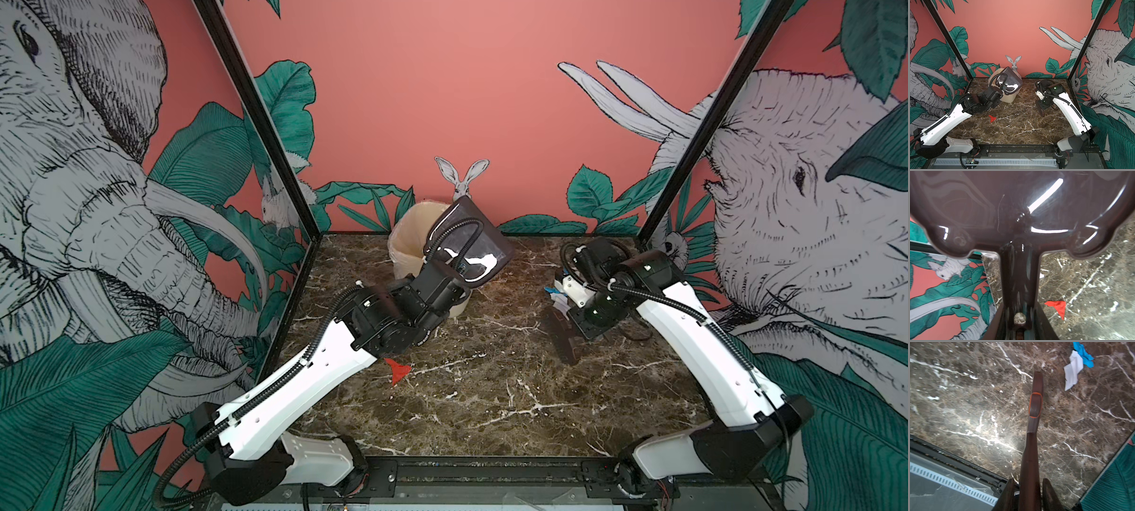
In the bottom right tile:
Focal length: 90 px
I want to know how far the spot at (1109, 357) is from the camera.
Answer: 27.7cm.
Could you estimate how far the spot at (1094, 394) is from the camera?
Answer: 29.8cm.
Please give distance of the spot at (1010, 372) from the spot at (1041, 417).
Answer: 15.8cm.
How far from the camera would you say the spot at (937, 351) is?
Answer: 27.6cm.
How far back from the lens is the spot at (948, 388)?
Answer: 29.5cm.
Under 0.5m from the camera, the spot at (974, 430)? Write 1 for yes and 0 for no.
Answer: 1
